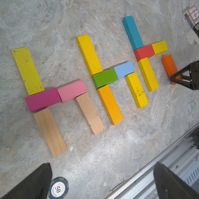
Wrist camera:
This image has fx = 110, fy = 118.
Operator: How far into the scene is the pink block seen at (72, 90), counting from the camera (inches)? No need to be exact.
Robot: 10 inches.
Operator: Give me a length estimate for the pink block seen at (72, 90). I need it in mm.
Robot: 61 millimeters.
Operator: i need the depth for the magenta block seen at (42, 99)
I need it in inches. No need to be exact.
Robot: 9 inches.
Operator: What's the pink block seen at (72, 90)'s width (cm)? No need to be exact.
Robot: 3 centimeters.
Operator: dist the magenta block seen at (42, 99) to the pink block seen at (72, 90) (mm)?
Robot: 61 millimeters.
